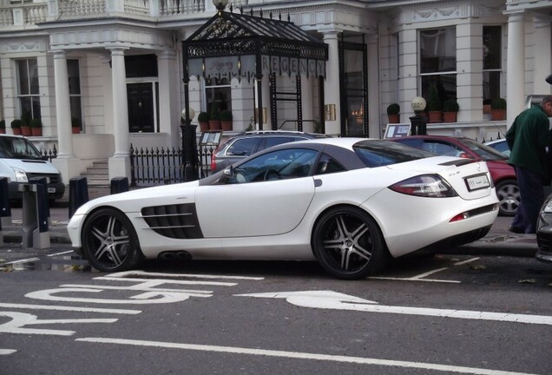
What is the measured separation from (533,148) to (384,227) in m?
3.00

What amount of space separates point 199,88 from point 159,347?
20.9 meters

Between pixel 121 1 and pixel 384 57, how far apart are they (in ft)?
26.1

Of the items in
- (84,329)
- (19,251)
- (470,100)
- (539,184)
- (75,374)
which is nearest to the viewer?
(75,374)

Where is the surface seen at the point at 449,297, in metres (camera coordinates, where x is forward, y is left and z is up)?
(7.61, -1.58, -1.00)

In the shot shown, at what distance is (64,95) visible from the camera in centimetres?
2538

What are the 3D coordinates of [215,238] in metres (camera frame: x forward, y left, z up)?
(9.16, 0.66, -0.56)

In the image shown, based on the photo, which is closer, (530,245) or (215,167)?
(530,245)

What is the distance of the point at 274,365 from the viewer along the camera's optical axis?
18.6 feet

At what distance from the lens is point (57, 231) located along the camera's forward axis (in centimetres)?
1364

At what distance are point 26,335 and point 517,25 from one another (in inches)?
613

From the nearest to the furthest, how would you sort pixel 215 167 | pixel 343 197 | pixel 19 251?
pixel 343 197, pixel 19 251, pixel 215 167

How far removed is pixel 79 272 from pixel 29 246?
271 centimetres

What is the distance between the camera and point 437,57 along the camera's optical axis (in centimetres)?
2259

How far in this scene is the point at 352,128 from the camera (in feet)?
80.9

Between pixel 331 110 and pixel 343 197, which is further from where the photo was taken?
pixel 331 110

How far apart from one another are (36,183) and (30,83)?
17.8 metres

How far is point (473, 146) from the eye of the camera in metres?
14.6

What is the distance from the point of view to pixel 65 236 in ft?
41.7

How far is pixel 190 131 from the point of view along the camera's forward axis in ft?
62.8

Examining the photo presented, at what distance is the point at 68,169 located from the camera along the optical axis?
25.8 meters

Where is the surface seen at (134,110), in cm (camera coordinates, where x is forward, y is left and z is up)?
(2833, 482, 261)

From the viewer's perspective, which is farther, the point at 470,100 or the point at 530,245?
the point at 470,100
